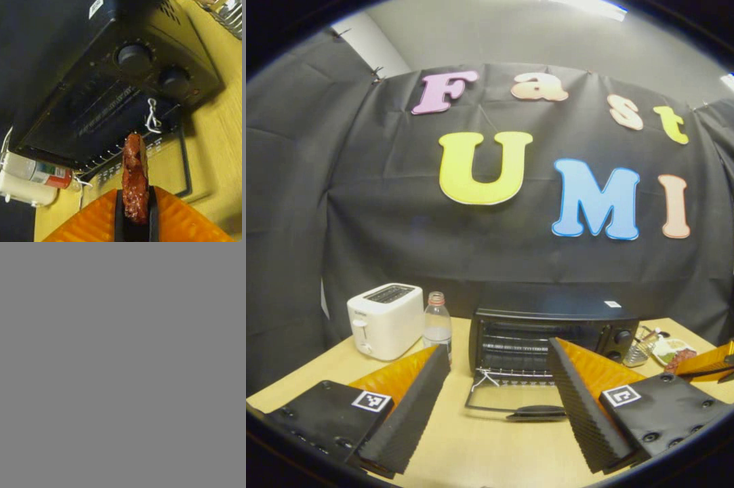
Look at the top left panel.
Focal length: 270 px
What depth does the camera see the spot at pixel column 176, row 26 at? Report lengths in cm.
Roughly 32.2 cm
Is the reddish food at column 134, row 178 more remote from the camera than the spot at pixel column 220, row 83? Yes or no?
No
Work out how far the spot at pixel column 211, row 159 is from the camera's viewpoint. Report lengths in cm.
Roughly 31.1 cm
Tell me how far into the scene the spot at pixel column 179, row 171 sits, measured from the camera. Report lengths in cm.
Roughly 33.5 cm
please estimate depth for the spot at pixel column 138, row 19
Report lengths in cm.
Roughly 25.2 cm
From the camera, how far is the spot at pixel column 189, row 145? Report lengths in cm.
Roughly 35.2 cm
Distance, the reddish food at column 134, row 178 to the spot at pixel column 211, row 159? Report lengths in cm.
Roughly 21.7 cm
